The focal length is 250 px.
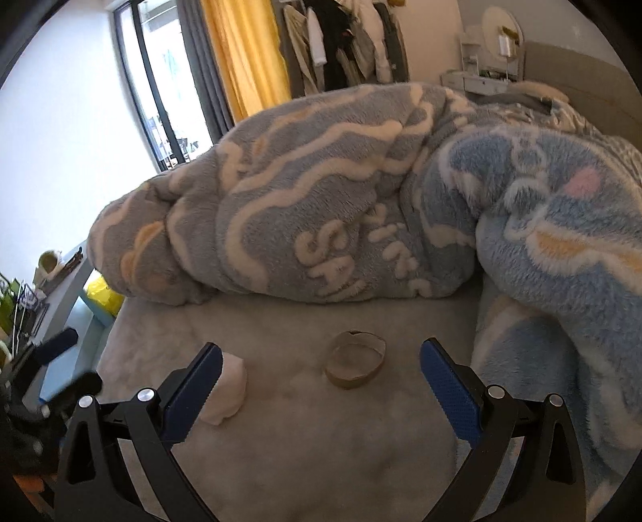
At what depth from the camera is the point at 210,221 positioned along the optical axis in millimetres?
236

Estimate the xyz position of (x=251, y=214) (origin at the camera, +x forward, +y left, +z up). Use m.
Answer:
(0.224, 0.065, 0.054)

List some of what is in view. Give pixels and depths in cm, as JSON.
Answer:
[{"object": "bed", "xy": [361, 200], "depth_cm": 23.0}, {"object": "tissue wad", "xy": [226, 387], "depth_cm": 16.8}, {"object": "cardboard roll", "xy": [355, 359], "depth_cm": 20.7}]

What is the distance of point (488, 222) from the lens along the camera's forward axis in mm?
138

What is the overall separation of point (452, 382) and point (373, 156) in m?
0.221

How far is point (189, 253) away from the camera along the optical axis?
235 mm

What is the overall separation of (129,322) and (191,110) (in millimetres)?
2160

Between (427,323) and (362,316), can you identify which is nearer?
(427,323)

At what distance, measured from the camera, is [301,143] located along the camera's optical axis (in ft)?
0.768

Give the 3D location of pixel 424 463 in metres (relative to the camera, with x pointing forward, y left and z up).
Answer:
(0.124, -0.074, -0.138)

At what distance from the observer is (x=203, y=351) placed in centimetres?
9.7

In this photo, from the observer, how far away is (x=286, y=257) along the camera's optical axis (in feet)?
0.719

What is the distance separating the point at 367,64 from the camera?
129.4 cm

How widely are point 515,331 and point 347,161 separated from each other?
205 mm

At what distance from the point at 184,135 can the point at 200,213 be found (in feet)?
7.242

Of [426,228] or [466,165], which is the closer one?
[466,165]

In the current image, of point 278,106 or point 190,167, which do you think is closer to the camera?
point 190,167

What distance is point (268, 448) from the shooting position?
153mm
